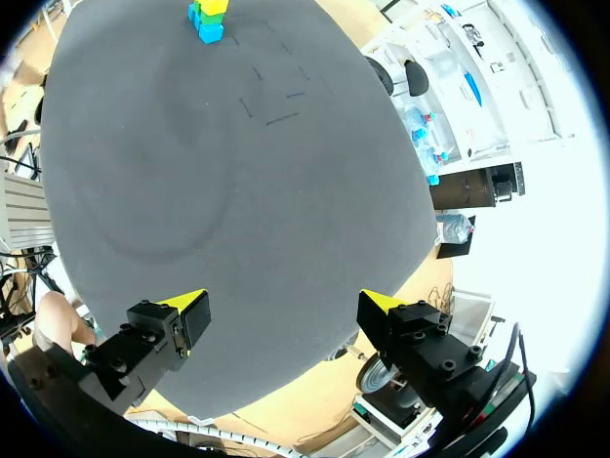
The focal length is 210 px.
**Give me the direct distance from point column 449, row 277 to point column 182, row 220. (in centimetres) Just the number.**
248.0

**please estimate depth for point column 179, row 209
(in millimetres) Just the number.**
215

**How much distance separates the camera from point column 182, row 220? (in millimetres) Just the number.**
217

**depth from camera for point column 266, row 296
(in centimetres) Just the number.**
26.6

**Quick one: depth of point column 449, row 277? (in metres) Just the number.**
1.857

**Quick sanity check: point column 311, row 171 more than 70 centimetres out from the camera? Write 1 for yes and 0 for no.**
0

